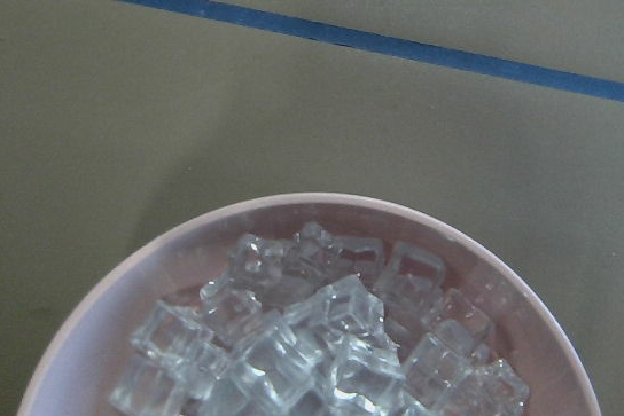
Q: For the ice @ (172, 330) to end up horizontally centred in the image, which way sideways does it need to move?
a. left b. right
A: b
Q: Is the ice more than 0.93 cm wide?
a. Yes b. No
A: a
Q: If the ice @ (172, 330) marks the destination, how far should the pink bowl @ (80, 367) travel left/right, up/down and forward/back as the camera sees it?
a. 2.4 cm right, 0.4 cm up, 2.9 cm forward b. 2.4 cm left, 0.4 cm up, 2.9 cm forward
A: a
